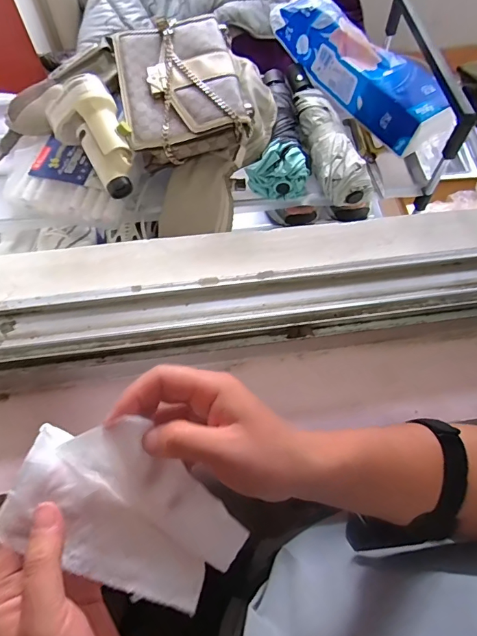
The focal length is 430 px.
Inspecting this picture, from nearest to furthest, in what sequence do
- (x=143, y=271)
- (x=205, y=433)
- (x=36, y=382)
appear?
(x=205, y=433) → (x=36, y=382) → (x=143, y=271)

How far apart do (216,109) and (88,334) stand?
324mm

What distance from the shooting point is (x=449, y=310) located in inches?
17.85

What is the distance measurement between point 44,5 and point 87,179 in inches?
55.68

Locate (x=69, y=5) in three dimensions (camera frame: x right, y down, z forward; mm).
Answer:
(-604, -1120, 1521)

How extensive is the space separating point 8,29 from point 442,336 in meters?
1.343

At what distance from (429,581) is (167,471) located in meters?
0.202

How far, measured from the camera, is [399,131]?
60.2cm

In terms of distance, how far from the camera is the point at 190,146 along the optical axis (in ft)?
1.823

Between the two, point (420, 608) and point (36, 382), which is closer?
point (420, 608)

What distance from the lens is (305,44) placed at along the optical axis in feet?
2.135

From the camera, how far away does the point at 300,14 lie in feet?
2.091

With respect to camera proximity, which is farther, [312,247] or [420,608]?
[312,247]

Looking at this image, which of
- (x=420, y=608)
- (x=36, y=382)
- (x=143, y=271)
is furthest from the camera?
(x=143, y=271)

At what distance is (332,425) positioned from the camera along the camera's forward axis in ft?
1.437

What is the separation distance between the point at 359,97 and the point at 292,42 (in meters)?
0.148

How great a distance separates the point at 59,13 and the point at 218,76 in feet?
4.514

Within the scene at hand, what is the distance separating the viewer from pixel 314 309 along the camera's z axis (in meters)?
0.456

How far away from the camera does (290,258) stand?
1.729 feet

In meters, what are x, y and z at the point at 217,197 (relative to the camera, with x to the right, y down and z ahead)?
(-0.029, -0.168, 0.590)

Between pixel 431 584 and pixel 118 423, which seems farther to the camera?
pixel 431 584

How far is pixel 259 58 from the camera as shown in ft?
4.718

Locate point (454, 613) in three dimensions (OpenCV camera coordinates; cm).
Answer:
(13.3, 18.1, 26.2)
